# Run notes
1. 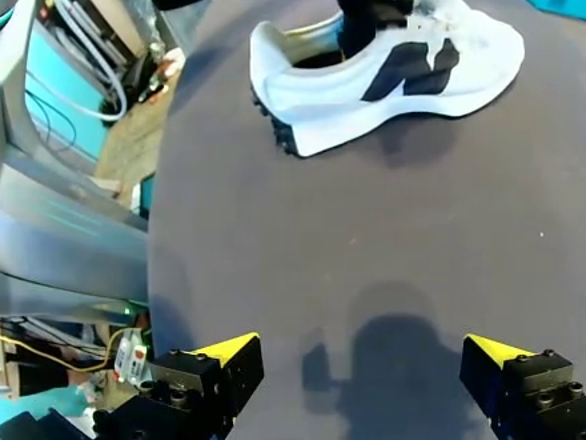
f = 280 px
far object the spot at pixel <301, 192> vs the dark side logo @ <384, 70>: The spot at pixel <301, 192>.
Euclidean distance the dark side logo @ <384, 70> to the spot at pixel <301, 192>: 13 cm.
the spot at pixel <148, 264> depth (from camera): 30 cm.
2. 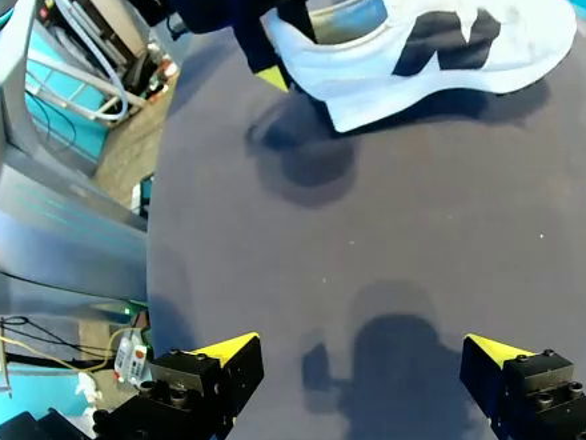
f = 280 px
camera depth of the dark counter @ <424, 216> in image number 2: 21 cm.
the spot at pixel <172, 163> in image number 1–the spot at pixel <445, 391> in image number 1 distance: 38 cm.
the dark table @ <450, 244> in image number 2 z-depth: 19 cm.
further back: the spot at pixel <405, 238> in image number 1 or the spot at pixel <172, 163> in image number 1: The spot at pixel <172, 163> in image number 1.
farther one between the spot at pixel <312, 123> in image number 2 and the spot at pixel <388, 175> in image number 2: The spot at pixel <312, 123> in image number 2.
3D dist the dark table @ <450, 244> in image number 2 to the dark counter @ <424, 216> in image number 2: 3 cm.
